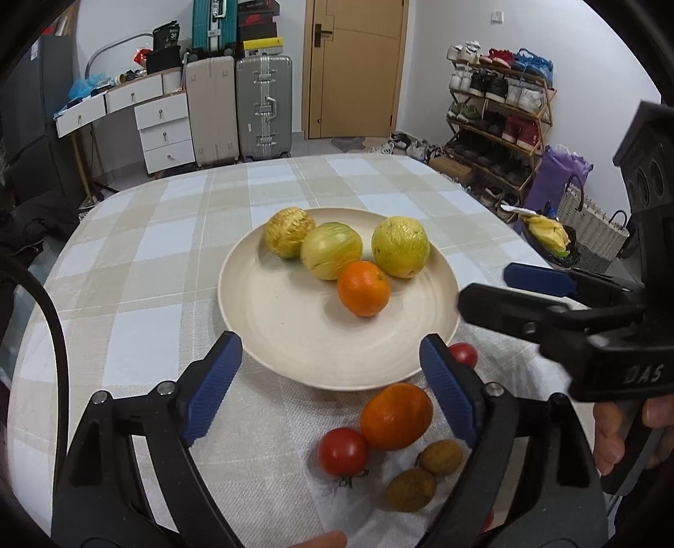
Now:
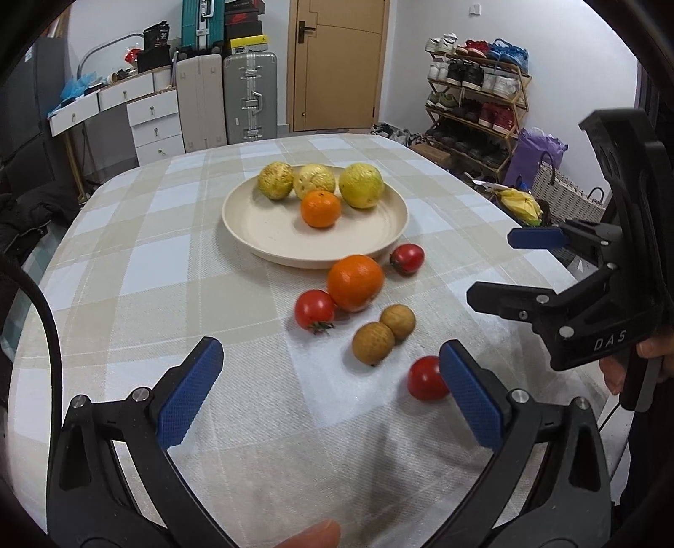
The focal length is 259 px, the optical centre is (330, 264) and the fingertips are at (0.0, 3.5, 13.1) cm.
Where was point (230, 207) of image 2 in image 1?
[230, 272]
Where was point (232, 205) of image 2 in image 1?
[233, 269]
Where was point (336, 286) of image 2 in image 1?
[370, 427]
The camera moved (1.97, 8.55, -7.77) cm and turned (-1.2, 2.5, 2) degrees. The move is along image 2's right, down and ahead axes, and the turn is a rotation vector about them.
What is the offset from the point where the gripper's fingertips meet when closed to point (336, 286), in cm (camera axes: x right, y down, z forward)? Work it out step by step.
Same point in image 1: (370, 427)
Lens distortion: too large to triangulate
Estimated depth ≈ 22.2 cm
Right of the camera = (x - centre x) · depth / focal length = (336 - 330) · 22.2 / 259 = 0.5 cm
Down from the camera = (y - centre y) · depth / focal length = (286 - 264) · 22.2 / 259 = 1.9 cm
From the fingertips = (right, down, depth) - fingertips = (0.5, 1.9, 22.2) - (0.0, 3.5, 13.1) = (0.5, -1.6, 9.1) cm
Is that point where the fingertips would close? no
